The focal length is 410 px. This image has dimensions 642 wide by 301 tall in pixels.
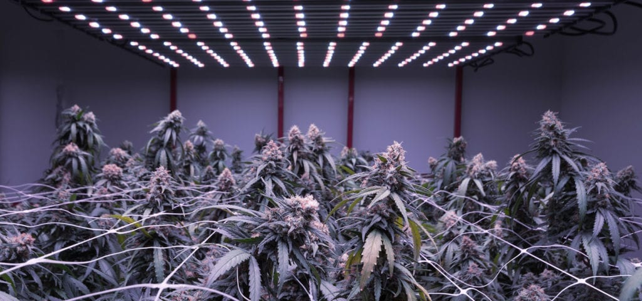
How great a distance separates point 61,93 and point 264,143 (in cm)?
541

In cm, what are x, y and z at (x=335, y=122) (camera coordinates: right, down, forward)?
(30, -59, 857)

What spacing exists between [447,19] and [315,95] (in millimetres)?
4398

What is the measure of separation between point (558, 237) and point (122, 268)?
74.1 inches

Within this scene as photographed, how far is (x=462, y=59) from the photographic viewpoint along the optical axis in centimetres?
698

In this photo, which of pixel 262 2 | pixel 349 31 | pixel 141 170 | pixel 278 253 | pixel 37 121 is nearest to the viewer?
pixel 278 253

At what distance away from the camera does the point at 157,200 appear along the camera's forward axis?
61.6 inches

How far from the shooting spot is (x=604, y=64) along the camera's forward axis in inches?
234

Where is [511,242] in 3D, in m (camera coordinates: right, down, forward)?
(0.94, 0.46, 2.00)

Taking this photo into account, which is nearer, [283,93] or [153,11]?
[153,11]

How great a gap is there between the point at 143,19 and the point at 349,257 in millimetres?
4207

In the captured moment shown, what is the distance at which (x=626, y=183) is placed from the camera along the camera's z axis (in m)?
2.22

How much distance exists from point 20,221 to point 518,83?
8.50 meters

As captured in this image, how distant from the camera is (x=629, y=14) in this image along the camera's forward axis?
206 inches

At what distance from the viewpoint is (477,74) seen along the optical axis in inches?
326

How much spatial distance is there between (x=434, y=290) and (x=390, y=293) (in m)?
0.72

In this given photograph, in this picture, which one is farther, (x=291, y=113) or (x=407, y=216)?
(x=291, y=113)

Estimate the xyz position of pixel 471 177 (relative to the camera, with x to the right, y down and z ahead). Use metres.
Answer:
(0.98, 0.18, 2.65)

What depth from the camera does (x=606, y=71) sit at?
5.88m

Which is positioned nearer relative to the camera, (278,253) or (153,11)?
(278,253)

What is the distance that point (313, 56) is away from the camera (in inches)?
267

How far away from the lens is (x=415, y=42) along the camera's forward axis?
545cm

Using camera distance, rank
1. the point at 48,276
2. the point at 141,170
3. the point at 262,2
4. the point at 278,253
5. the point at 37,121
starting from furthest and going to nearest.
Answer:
the point at 37,121
the point at 262,2
the point at 141,170
the point at 48,276
the point at 278,253
